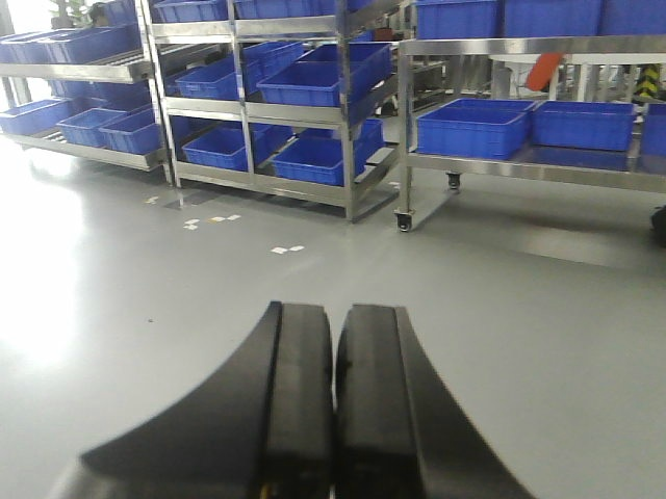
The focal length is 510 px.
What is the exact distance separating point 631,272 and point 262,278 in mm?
1390

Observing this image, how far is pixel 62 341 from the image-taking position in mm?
1705

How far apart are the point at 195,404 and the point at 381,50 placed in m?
2.734

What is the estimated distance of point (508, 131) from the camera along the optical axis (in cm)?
210.3

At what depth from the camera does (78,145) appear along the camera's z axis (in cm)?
339.7

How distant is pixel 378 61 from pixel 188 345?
170.8 centimetres

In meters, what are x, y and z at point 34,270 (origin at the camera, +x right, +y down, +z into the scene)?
(-1.216, 0.188, 2.193)

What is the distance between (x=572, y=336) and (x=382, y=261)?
76.3cm

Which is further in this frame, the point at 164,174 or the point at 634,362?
the point at 164,174

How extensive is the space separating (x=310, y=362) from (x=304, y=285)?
1875 millimetres

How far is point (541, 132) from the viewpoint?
91.08 inches

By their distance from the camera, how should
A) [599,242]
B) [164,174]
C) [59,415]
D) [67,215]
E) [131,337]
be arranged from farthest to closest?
[164,174]
[67,215]
[599,242]
[131,337]
[59,415]

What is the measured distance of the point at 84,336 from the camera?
1725 millimetres

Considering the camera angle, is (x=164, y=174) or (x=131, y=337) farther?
(x=164, y=174)

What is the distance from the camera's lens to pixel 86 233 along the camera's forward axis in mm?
2553

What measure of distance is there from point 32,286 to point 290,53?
1936 millimetres

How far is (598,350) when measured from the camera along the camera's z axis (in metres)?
1.526

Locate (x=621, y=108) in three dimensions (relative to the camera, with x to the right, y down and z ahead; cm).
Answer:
(127.7, -50.4, 221.7)

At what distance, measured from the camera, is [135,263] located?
87.03 inches

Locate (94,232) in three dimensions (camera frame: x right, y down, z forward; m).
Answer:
(-1.130, 0.029, 2.563)

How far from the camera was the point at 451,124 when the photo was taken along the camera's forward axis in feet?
7.116

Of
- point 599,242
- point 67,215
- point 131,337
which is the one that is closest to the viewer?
point 131,337
